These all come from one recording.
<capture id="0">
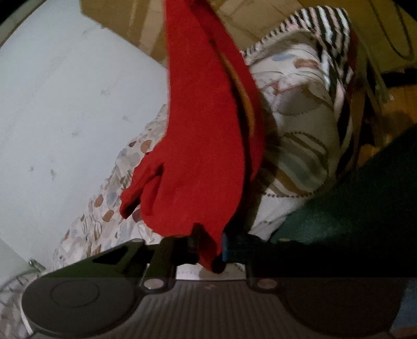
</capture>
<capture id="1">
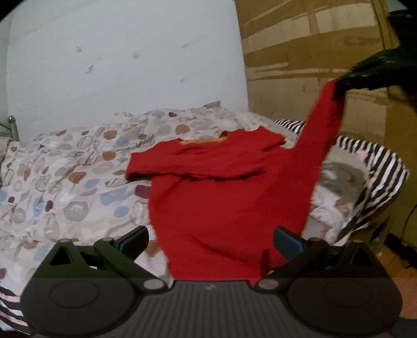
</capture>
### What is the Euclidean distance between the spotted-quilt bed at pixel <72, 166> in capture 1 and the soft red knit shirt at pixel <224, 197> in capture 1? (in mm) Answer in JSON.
{"answer_mm": 507}

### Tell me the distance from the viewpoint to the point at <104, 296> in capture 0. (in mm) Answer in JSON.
{"answer_mm": 47}

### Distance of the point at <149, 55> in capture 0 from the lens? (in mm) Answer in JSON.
{"answer_mm": 1477}

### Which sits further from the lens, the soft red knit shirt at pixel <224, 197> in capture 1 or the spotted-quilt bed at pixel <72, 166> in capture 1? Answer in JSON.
{"answer": "spotted-quilt bed"}

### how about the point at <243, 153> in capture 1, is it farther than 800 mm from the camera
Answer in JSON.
{"answer": false}

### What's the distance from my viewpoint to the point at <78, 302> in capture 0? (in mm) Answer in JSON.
{"answer_mm": 40}

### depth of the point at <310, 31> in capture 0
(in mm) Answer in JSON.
{"answer_mm": 284}

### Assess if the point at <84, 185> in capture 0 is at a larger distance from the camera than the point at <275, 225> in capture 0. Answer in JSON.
{"answer": true}

